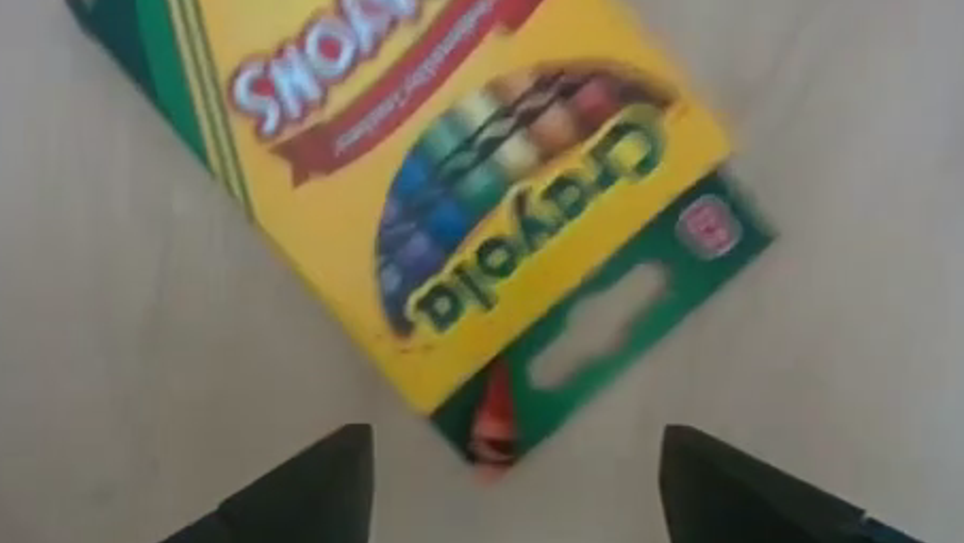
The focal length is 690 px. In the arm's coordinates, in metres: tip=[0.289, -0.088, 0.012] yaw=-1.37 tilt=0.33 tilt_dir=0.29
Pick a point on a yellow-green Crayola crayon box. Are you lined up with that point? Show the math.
Yellow-green Crayola crayon box: at (428, 103)
Where the gripper would land: (508, 436)
Error right in the picture ≈ -0.014 m
Error up in the picture ≈ 0.060 m
Picture right, in the arm's axes = (cos(yaw), sin(yaw)) = (cos(-1.37), sin(-1.37)) = (0.199, -0.980)
Picture up, in the arm's axes = (-sin(yaw), cos(yaw)) = (0.980, 0.199)
Move = error right × picture right + error up × picture up = -0.014 × (0.199, -0.980) + 0.060 × (0.980, 0.199) = (0.056, 0.026) m
New position = tip + move = (0.289, -0.088) + (0.056, 0.026) = (0.345, -0.062) m
Length of the move = √(0.056² + 0.026²) = 0.062 m
Lined up (within 0.02 m)? 0.062 ≥ 0.02, so no
